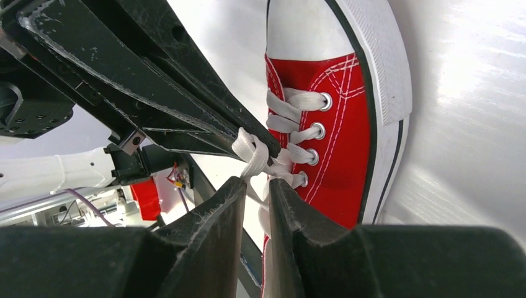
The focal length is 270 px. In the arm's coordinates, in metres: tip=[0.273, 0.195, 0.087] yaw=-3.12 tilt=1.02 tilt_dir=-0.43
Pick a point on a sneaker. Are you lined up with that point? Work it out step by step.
Sneaker: pixel (338, 77)
Where the gripper would land if it went straight down: (297, 165)
Gap right in the picture: about 0.014 m
Gap up in the picture: about 0.055 m
Picture right, in the arm's axes = (cos(yaw), sin(yaw)) = (cos(-3.12), sin(-3.12)) = (-1.000, -0.022)
Picture up, in the arm's axes = (-sin(yaw), cos(yaw)) = (0.022, -1.000)
Move = gap right * picture right + gap up * picture up = 0.014 * (-1.000, -0.022) + 0.055 * (0.022, -1.000) = (-0.013, -0.055) m
Goal = tip + move = (0.273, 0.195) + (-0.013, -0.055) = (0.260, 0.140) m
Distance to move = sqrt((-0.013)^2 + (-0.055)^2) = 0.057 m
Lined up (within 0.02 m)? 0.057 >= 0.02, so no
